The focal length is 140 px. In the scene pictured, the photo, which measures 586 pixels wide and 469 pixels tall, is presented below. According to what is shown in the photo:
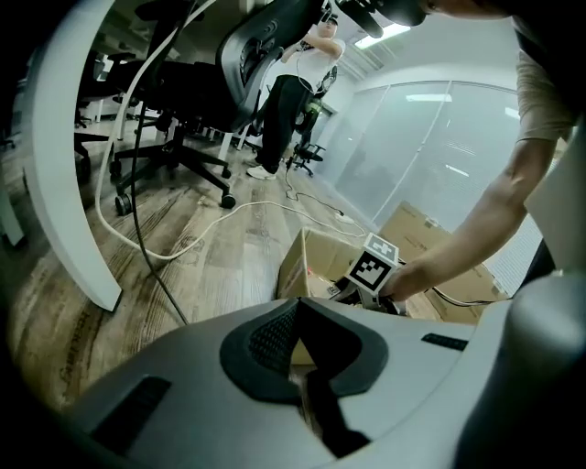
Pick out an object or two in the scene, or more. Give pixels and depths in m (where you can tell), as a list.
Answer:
- standing person (294, 92)
- box (299, 261): 0.275 m

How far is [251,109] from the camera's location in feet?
1.26

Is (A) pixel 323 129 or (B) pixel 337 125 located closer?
(B) pixel 337 125

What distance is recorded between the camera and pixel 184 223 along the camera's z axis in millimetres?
370

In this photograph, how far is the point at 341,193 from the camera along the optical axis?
7.521ft

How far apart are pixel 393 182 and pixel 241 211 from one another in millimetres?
1771

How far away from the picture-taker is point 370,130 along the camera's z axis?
5.981 ft

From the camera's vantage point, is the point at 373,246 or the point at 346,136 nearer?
the point at 373,246

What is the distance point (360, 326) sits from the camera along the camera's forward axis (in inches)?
2.55

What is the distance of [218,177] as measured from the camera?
1.623 ft

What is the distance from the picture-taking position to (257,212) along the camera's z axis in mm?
633

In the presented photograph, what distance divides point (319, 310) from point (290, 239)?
0.50m

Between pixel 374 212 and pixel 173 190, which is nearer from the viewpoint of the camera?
pixel 173 190

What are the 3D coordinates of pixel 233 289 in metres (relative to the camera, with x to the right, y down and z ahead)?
(-0.152, 0.130, 0.302)

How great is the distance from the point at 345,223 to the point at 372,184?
106.3 centimetres

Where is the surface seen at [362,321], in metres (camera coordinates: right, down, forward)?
(0.039, 0.052, 0.070)

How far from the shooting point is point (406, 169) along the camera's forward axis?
129.1 cm

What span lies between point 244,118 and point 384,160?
1.93 m
